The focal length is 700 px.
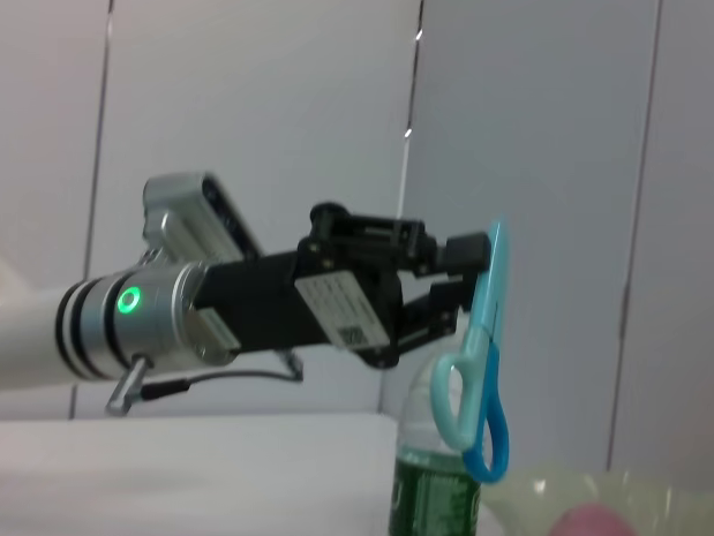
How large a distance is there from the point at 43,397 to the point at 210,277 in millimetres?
513

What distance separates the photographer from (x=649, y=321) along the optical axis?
0.612 m

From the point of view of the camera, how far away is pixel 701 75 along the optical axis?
0.587 m

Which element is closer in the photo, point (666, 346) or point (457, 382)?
point (457, 382)

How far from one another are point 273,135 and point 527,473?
1.734ft

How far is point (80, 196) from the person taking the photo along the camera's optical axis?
79.9cm

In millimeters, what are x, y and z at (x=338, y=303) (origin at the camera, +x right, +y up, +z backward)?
(-9, -18, -358)

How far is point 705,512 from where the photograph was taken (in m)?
0.531

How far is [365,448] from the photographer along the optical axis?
2.585ft

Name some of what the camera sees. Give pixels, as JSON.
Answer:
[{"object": "scissors", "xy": [480, 361]}]

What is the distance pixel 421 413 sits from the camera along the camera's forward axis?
0.458 metres

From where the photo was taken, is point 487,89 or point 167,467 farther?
point 487,89

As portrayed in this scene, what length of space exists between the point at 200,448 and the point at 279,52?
1.610 feet

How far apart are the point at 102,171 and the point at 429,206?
1.330ft

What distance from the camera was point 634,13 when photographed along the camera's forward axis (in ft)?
2.140

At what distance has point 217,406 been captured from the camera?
886 millimetres

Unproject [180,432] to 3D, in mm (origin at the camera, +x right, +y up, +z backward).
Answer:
(-196, -184, -782)

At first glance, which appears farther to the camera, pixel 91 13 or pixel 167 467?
pixel 91 13
